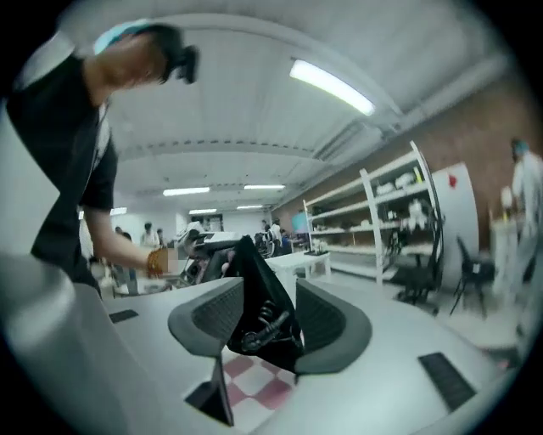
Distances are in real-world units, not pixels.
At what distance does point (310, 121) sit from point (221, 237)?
2525mm

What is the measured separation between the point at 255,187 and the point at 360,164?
287.6 centimetres

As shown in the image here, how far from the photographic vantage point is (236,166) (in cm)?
306.9

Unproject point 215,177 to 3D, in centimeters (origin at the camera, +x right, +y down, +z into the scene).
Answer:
(-153.4, -110.9, 338.1)

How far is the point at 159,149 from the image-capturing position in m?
1.825

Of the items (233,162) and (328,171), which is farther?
(328,171)

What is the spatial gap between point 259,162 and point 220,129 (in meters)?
1.332

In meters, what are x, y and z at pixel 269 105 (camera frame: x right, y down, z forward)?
(-0.013, -1.614, 1.532)

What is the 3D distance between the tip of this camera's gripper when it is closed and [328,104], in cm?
247.4

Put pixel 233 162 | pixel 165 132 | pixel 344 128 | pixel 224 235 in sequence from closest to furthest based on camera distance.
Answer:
pixel 224 235
pixel 165 132
pixel 344 128
pixel 233 162

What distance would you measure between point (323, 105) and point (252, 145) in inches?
58.42

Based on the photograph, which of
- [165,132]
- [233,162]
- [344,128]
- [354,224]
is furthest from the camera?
[233,162]

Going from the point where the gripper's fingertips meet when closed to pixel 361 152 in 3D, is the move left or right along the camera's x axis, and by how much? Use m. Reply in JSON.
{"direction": "right", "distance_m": 2.075}

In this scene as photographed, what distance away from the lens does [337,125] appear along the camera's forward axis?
1.991 metres

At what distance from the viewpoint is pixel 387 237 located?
172.1 centimetres

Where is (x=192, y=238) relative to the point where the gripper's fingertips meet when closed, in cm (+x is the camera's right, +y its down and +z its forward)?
(-16.2, -0.6, 14.4)

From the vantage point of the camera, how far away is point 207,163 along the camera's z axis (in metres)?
2.672

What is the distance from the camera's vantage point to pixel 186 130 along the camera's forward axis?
5.330ft

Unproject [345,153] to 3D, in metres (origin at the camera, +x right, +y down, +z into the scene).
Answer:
(1.691, -1.414, 2.467)

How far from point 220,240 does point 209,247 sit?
0.090 ft

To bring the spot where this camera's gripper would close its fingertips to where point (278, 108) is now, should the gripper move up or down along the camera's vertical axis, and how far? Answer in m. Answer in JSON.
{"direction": "up", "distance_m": 1.681}

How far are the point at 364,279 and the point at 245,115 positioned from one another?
344.4 centimetres

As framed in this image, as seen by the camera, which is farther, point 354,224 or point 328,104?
point 354,224

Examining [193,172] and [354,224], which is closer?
[354,224]

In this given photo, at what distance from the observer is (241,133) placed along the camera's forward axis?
2.028 metres

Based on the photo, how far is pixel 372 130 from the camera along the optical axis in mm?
1663

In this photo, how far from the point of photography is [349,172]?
283.3cm
